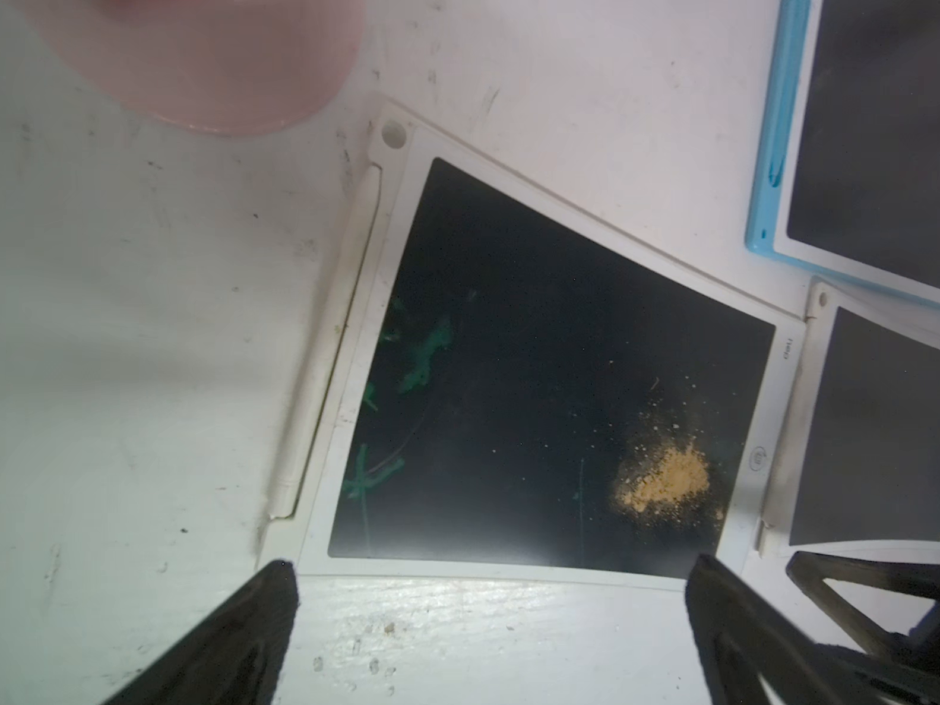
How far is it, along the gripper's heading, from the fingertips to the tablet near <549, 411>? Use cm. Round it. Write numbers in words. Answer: nine centimetres
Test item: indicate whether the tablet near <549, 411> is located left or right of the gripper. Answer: right
